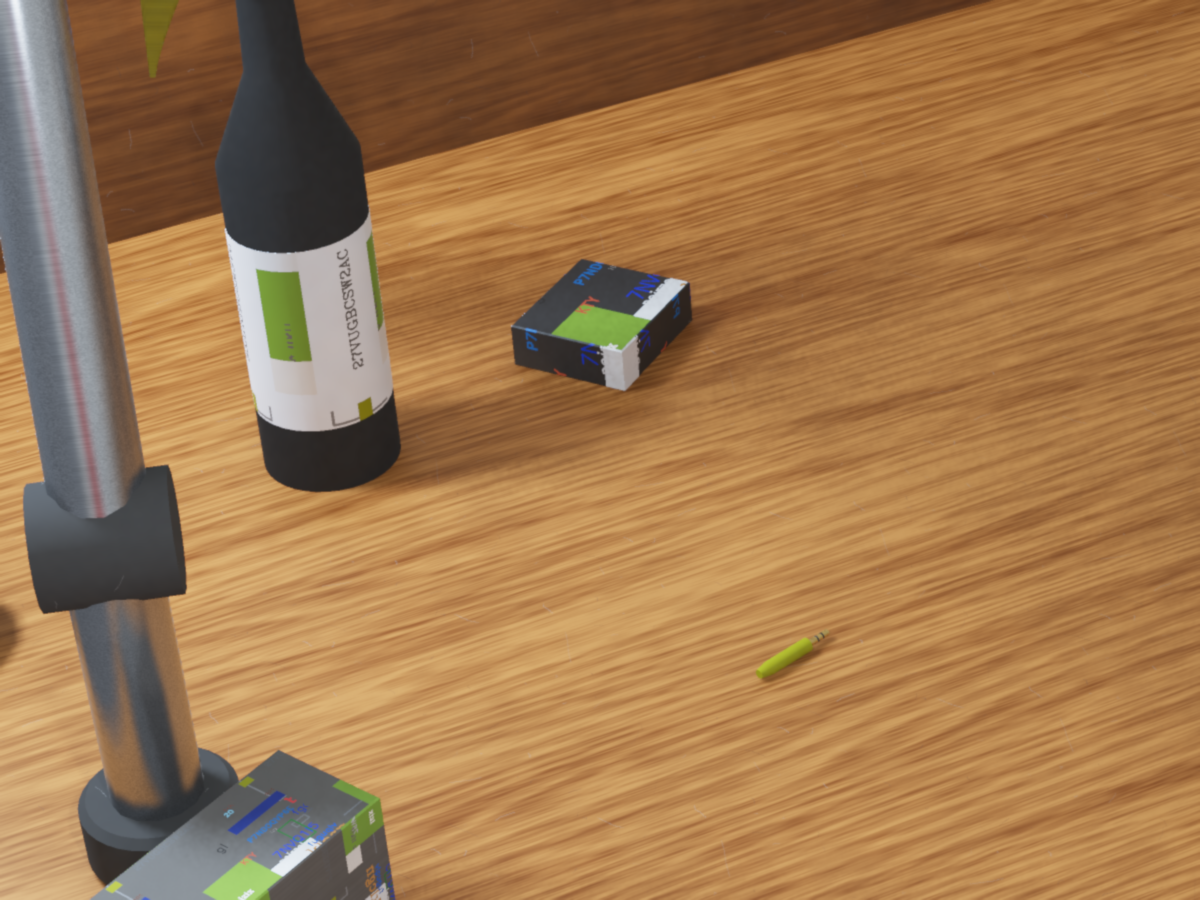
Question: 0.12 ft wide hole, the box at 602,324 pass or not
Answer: nope

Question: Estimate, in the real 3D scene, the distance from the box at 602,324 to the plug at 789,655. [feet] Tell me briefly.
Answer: That's roughly 1.0 ft.

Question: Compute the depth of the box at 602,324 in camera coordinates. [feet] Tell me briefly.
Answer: Somewhere near 5.6 ft.

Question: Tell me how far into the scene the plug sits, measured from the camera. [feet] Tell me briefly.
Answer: The depth is 4.9 ft.

